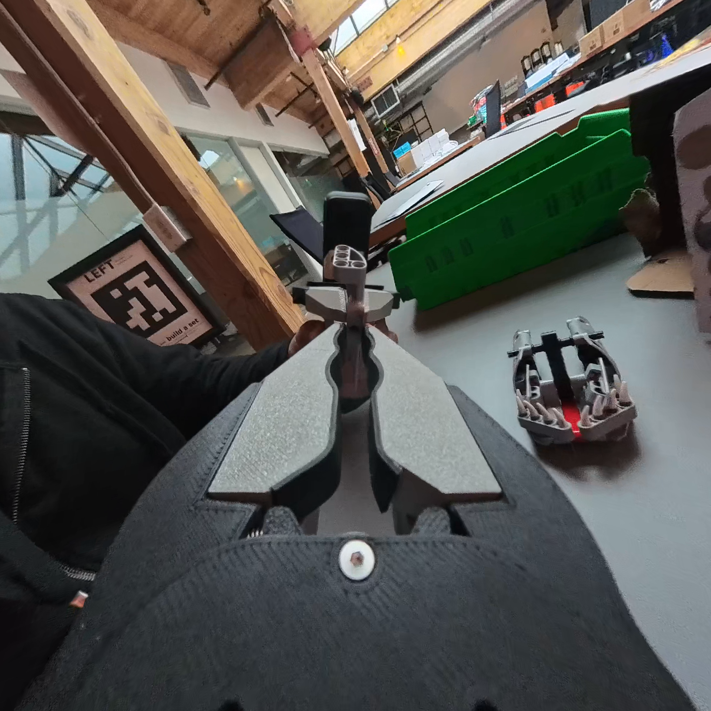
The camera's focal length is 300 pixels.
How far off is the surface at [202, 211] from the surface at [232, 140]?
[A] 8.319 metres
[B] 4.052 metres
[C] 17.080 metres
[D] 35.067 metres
B

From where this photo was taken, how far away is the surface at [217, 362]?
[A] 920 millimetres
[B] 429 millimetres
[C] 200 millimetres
B

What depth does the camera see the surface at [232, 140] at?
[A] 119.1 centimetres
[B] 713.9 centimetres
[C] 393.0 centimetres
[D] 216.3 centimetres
C

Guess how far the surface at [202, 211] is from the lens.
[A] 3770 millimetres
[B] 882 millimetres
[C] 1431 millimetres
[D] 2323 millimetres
B

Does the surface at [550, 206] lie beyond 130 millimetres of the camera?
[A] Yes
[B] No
A

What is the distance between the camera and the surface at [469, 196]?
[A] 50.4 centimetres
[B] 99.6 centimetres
A

